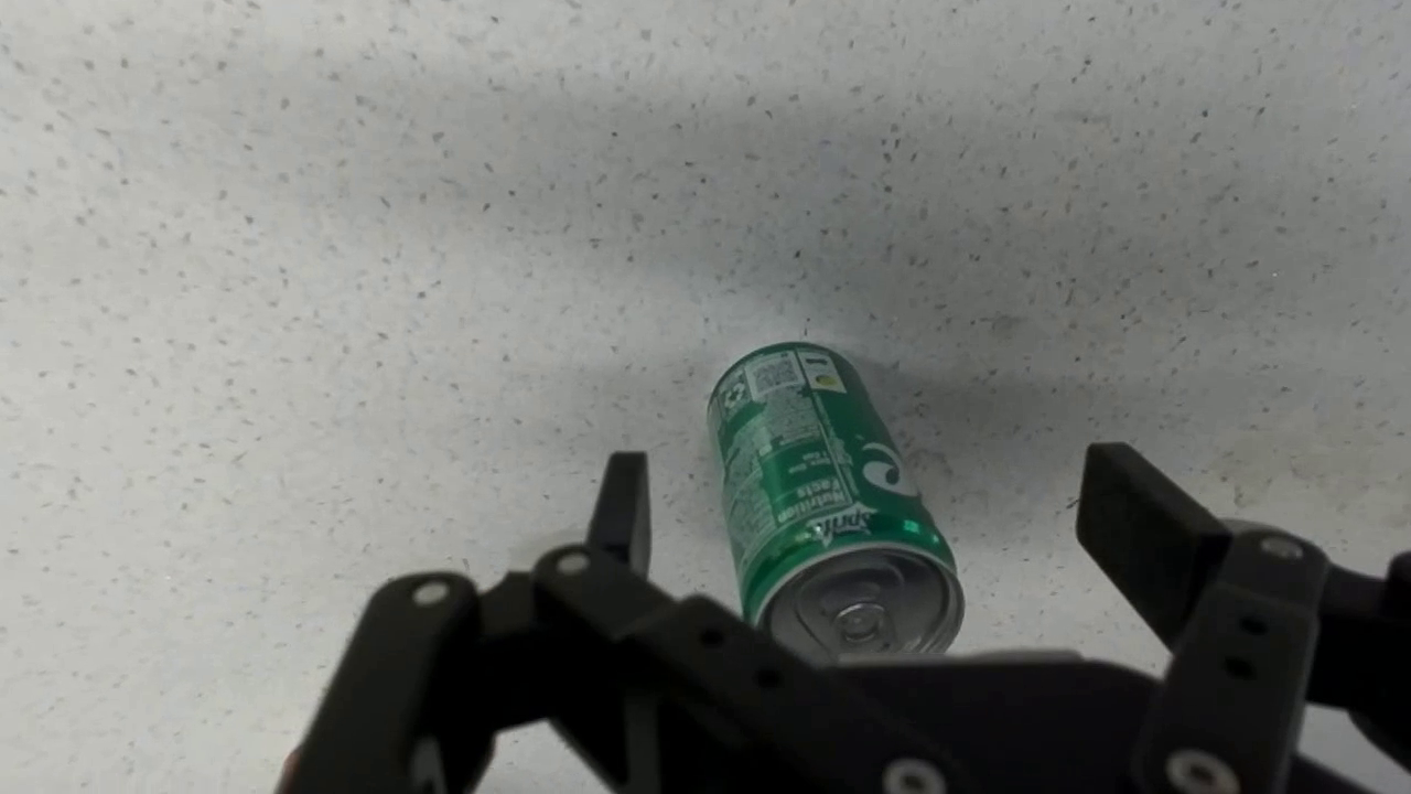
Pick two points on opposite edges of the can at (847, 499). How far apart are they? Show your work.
True span ≈ 5.3 cm
Edges: (726, 523), (915, 487)
Span in pixels = √((915 − 726)² + (523 − 487)²) = 192 px
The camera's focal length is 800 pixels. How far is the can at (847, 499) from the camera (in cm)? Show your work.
Distance = focal length × true span / span in pixels = 800 × 5.3 / 192 = 22.1 cm
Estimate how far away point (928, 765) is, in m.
0.069
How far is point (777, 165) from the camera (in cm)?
24.4
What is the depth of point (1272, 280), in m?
0.286
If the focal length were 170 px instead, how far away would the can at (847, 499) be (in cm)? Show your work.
Distance = focal length × true span / span in pixels = 170 × 5.3 / 192 = 4.7 cm
